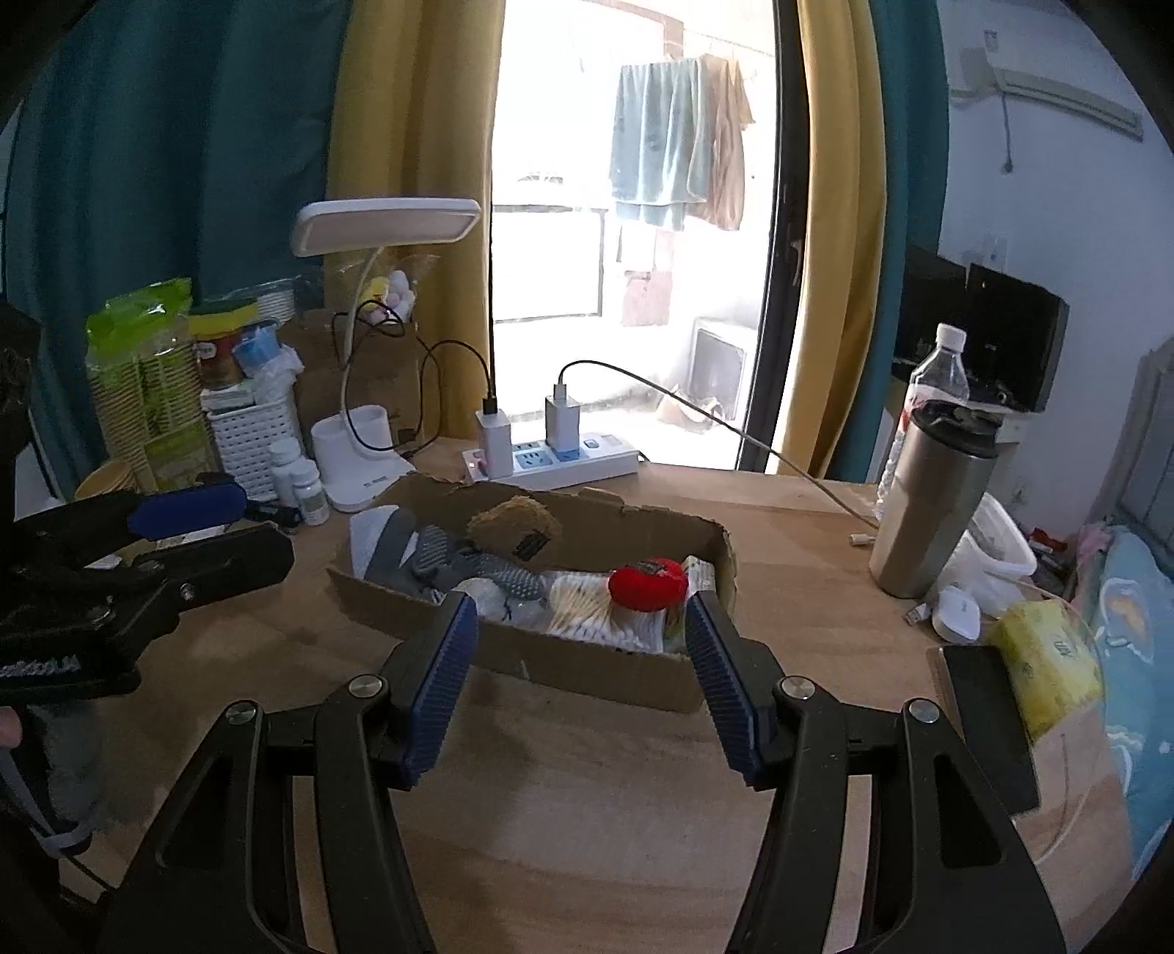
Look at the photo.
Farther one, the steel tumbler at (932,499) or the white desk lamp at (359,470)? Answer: The white desk lamp.
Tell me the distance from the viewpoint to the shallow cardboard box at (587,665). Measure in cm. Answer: 23.9 centimetres.
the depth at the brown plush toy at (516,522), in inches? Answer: 12.4 inches.
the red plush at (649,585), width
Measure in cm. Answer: 3.2 centimetres.
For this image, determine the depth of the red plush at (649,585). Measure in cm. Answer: 26.3 centimetres.
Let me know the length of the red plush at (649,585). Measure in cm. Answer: 4.9 centimetres.
